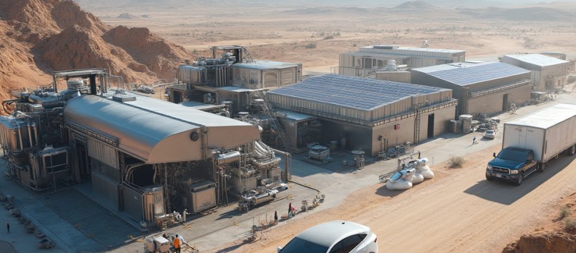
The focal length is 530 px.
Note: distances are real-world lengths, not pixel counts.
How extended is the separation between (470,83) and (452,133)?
273 inches

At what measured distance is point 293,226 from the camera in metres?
26.1

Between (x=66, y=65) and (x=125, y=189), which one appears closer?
(x=125, y=189)

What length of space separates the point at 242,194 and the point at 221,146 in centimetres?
313

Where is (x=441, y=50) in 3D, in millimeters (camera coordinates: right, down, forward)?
(20072, -9888, 69635)

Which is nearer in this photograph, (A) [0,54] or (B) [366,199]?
(B) [366,199]

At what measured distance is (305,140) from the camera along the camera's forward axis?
40.9 m

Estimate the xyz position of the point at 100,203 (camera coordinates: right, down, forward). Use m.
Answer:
(-10.52, 4.32, 30.12)

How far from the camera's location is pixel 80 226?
1058 inches

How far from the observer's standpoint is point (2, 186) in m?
33.7

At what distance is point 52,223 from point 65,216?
1.05m

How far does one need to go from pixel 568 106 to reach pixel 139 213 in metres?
30.8

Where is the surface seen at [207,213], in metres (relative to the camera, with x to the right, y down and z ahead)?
(-4.24, 4.58, 28.33)

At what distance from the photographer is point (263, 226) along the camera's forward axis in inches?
1028

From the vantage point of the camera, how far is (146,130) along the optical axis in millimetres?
27795

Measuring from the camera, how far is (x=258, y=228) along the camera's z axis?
25.1 meters

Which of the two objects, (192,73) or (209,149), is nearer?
(209,149)

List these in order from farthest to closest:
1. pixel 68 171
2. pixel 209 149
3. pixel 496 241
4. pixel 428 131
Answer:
pixel 428 131 > pixel 68 171 > pixel 209 149 > pixel 496 241

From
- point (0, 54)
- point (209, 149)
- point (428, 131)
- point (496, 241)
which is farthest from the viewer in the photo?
point (0, 54)

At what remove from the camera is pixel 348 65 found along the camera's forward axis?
238 feet

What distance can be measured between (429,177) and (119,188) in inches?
716

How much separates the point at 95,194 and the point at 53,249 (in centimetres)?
731

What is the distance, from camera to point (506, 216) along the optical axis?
2580 cm
